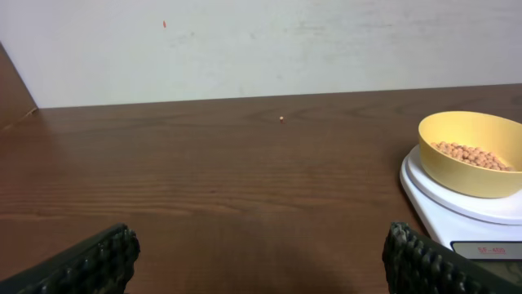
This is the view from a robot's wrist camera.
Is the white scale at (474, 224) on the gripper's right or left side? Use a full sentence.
To line up with the white scale at (474, 224), the gripper must shift right.

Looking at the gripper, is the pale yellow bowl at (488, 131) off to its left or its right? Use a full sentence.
Relative to the gripper, the pale yellow bowl at (488, 131) is on the right.

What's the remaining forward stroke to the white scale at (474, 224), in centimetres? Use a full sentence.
The forward offset of the white scale at (474, 224) from the gripper's fingertips along the approach axis is 13.0cm.

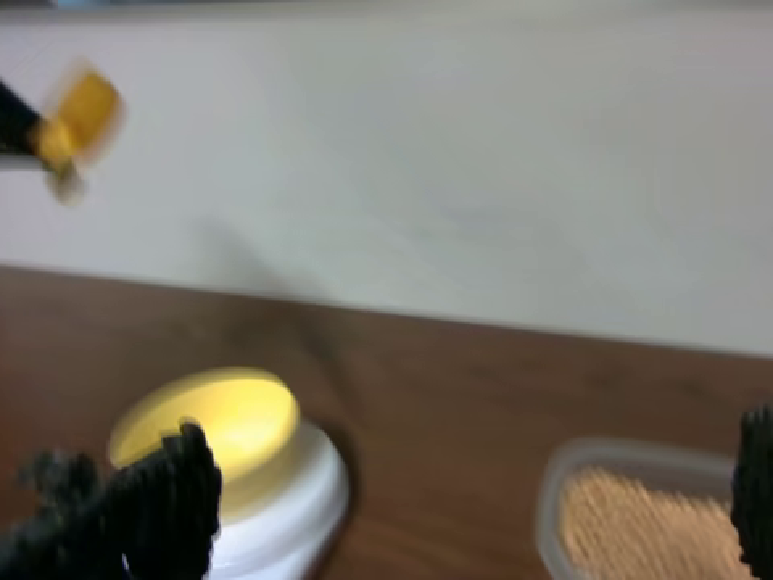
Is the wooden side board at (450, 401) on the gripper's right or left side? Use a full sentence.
To line up with the wooden side board at (450, 401), the gripper must shift left.

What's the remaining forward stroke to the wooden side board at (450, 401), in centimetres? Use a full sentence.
The forward offset of the wooden side board at (450, 401) from the gripper's fingertips along the approach axis is 34.9cm.

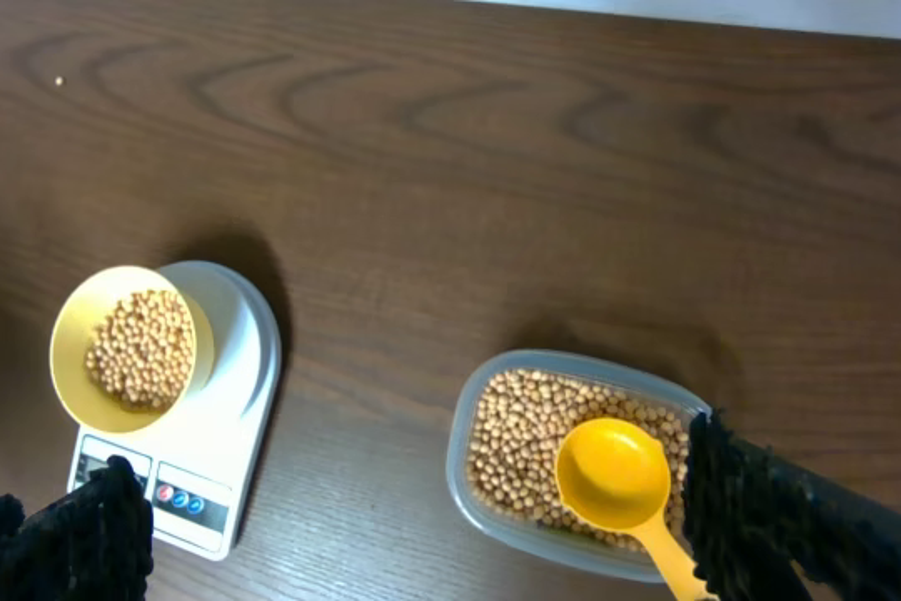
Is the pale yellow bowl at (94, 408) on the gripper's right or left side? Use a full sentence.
To line up with the pale yellow bowl at (94, 408), the gripper must shift left.

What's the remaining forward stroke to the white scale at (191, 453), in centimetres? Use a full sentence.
The forward offset of the white scale at (191, 453) from the gripper's fingertips along the approach axis is 26.1cm.

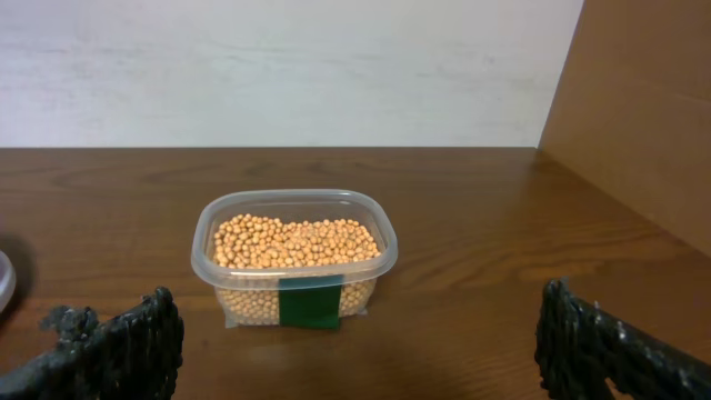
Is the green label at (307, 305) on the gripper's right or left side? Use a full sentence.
To line up with the green label at (307, 305), the gripper must shift left.

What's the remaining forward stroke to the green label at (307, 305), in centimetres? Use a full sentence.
The forward offset of the green label at (307, 305) from the gripper's fingertips along the approach axis is 14.2cm.

